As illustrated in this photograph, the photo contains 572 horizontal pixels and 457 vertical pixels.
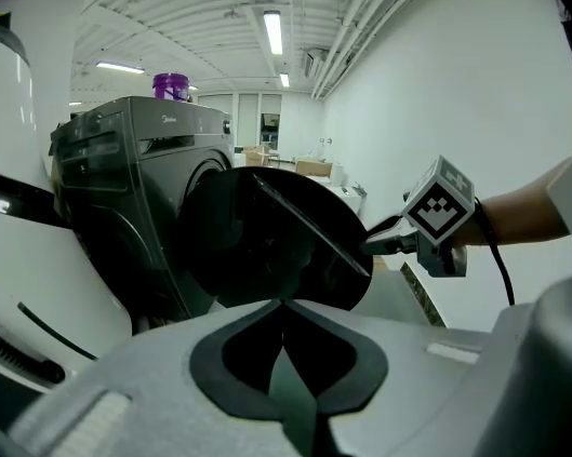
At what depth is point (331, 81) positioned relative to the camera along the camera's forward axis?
3035mm

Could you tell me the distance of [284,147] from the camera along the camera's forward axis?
5.06 metres

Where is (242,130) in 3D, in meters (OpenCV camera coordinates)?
(-1.506, -3.468, 5.065)

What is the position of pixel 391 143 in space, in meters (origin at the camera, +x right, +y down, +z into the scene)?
(1.033, -0.816, 1.311)

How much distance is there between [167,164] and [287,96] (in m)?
5.74

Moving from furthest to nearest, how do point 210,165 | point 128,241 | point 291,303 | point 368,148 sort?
1. point 368,148
2. point 210,165
3. point 128,241
4. point 291,303

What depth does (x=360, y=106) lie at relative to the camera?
1.95 meters

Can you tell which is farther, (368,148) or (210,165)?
(368,148)

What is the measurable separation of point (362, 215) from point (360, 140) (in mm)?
1089

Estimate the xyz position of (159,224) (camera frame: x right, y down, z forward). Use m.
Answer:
(-0.312, -0.008, 0.341)

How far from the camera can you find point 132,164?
24.1cm

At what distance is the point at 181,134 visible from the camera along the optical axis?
0.34m

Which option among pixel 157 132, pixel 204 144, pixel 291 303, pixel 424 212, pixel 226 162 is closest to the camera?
pixel 291 303

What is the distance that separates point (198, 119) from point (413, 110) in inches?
61.74

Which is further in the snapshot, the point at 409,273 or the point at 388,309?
the point at 409,273

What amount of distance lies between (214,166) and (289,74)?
181.22 inches

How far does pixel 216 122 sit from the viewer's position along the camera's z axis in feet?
1.65

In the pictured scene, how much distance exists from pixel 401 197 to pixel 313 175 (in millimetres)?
1845

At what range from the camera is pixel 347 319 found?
0.08 m

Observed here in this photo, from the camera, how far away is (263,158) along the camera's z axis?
470.8cm

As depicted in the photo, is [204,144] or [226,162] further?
[226,162]

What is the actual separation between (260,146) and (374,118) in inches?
155.45

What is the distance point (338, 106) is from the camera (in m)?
2.96
